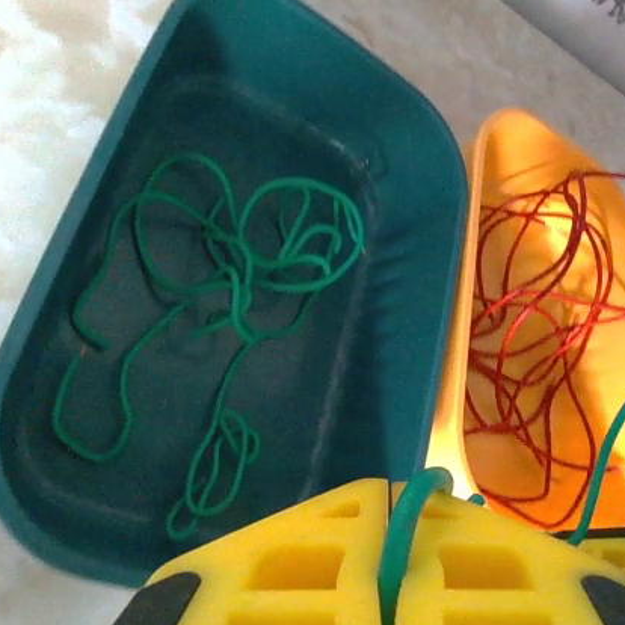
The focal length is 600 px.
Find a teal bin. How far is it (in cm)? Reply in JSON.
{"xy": [248, 82], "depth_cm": 30.6}
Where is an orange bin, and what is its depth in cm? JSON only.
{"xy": [517, 157], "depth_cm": 39.0}
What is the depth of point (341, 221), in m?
0.33
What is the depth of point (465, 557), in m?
0.07
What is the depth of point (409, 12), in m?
0.42
